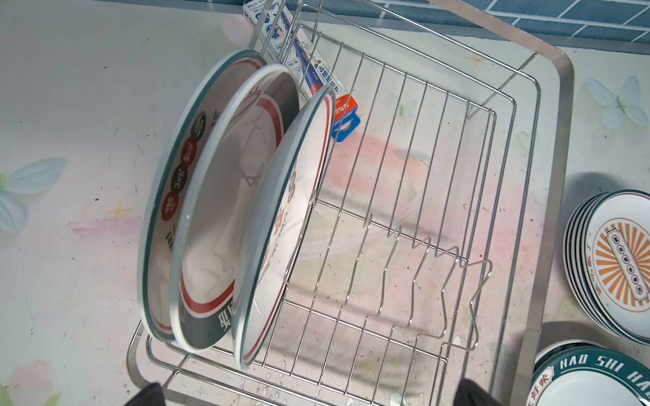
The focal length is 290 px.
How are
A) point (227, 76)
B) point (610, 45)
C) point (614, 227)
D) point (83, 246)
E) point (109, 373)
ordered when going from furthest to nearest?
point (610, 45) → point (614, 227) → point (83, 246) → point (109, 373) → point (227, 76)

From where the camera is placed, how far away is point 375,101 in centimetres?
40.7

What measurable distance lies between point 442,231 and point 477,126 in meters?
0.155

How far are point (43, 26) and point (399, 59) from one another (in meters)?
0.441

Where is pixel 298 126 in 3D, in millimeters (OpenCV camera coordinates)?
(-14, -36, 153)

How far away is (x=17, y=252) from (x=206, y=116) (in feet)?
0.982

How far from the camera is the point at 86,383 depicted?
0.870 ft

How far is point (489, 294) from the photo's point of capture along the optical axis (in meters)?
0.379

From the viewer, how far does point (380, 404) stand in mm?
319

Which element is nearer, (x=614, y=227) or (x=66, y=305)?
(x=66, y=305)

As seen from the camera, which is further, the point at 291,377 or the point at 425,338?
the point at 425,338

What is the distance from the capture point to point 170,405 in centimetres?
27.6

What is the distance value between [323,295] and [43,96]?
0.379m

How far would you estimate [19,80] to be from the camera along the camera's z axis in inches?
12.53

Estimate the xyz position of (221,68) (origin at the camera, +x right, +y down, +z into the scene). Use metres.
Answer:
(-0.054, -0.064, 0.153)

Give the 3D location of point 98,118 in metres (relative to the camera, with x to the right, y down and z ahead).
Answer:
(-0.259, -0.090, 0.327)

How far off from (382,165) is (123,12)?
0.366 m

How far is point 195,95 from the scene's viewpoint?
138 millimetres

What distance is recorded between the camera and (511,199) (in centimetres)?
41.8

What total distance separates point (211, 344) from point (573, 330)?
1.486ft

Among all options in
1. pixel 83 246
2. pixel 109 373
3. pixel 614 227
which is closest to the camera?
pixel 109 373

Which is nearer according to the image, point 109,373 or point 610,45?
point 109,373

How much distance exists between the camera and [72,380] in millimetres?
263
